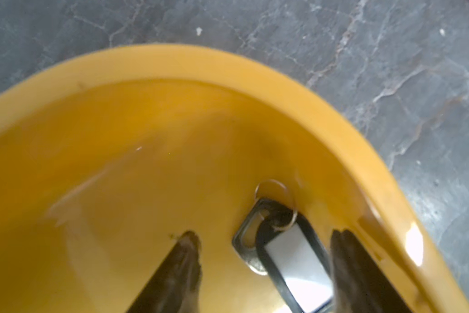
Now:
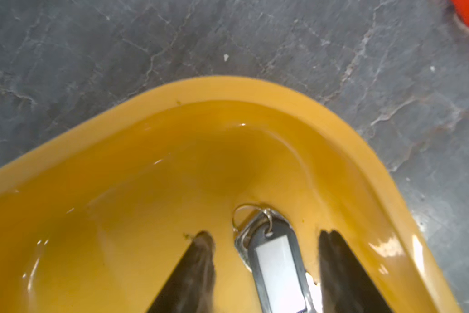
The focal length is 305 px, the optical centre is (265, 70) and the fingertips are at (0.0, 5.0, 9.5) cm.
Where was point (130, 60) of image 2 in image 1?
[85, 40]
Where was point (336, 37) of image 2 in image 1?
[328, 1]
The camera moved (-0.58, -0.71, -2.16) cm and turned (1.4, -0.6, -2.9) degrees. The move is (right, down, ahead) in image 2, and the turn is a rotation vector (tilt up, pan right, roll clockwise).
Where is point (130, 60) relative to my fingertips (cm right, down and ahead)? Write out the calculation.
Same point in image 1: (85, 40)
Lens distortion: small
With the camera's turn undone = (85, 40) rotated by (-1.4, 0.6, 2.9) degrees = (91, 39)
Parallax in x = 91 - 130 = -39 px
Pixels from centre = 91 - 265 = -174 px
Depth = (focal length · move right - pixels from centre · move ahead) / parallax = (305 · (-0.58) - (-174) · (-2.16)) / (-39) = (-176.9 - 375.84) / (-39) = -552.74 / (-39) = 14.2 cm
Right of the camera = (x - centre x) · depth / focal length = (130 - 265) · 14.2 / 305 = -6.3 cm
Down from the camera = (y - centre y) · depth / focal length = (60 - 70) · 14.2 / 305 = -0.5 cm
From the fingertips = (right, down, depth) - fingertips = (-6.3, -0.5, 14.2) - (0.0, 5.0, 9.5) = (-6.3, -5.5, 4.7) cm
Would the fingertips close on that exact spot? no
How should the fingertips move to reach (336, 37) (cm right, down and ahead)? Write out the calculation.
Same point in image 1: (328, 1)
Lens distortion: small
With the camera's turn undone = (328, 1) rotated by (-1.4, 0.6, 2.9) degrees = (334, 12)
Parallax in y = 12 - 37 = -25 px
Pixels from centre = 12 - 70 = -58 px
Depth = (focal length · move down - pixels from centre · move ahead) / parallax = (305 · (-0.71) - (-58) · (-2.16)) / (-25) = (-216.55 - 125.28) / (-25) = -341.83 / (-25) = 13.7 cm
Right of the camera = (x - centre x) · depth / focal length = (336 - 265) · 13.7 / 305 = 3.2 cm
Down from the camera = (y - centre y) · depth / focal length = (37 - 70) · 13.7 / 305 = -1.5 cm
From the fingertips = (right, down, depth) - fingertips = (3.2, -1.5, 13.7) - (0.0, 5.0, 9.5) = (3.2, -6.5, 4.2) cm
Would the fingertips close on that exact spot? no
